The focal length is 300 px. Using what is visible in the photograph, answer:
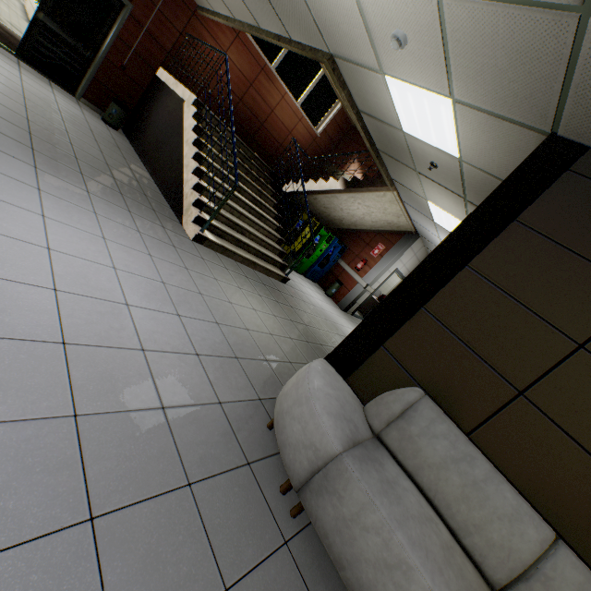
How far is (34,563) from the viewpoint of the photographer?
3.43 feet

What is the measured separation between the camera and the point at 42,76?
238 inches

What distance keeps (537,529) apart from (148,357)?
279 centimetres

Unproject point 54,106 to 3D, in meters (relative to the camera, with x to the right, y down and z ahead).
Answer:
(-4.15, -3.25, 5.08)

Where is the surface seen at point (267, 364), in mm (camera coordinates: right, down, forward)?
(-319, 779, 3348)

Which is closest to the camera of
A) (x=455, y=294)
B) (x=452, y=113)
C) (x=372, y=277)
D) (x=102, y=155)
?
(x=455, y=294)

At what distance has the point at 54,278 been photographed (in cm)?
212

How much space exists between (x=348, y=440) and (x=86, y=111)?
819 cm

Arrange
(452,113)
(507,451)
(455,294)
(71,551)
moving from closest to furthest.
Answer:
(71,551)
(507,451)
(455,294)
(452,113)

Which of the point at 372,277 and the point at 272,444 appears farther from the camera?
the point at 372,277

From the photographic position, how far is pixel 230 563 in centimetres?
149

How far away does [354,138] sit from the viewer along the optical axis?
36.0 ft

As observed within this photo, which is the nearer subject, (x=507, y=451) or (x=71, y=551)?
(x=71, y=551)

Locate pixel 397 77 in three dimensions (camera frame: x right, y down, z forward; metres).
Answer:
(1.14, -2.44, 3.31)

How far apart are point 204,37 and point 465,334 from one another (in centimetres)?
879

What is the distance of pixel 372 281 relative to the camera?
368 inches

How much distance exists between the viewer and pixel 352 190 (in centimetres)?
739

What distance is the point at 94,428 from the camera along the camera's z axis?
5.03 ft

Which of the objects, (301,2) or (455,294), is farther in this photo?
(301,2)

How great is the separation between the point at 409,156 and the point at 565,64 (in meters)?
3.03

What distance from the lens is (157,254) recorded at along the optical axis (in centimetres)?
354

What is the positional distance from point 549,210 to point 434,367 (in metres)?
1.52

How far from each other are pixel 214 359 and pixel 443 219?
5.52m
